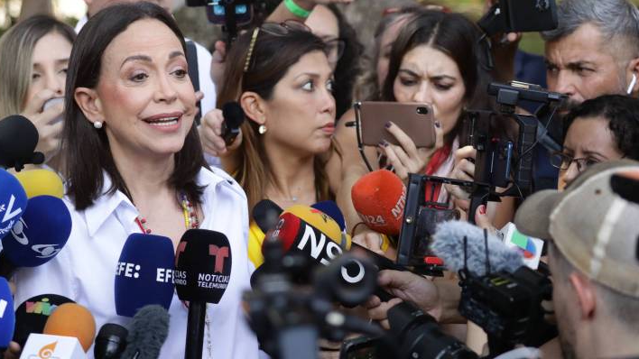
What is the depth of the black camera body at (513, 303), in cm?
272.3
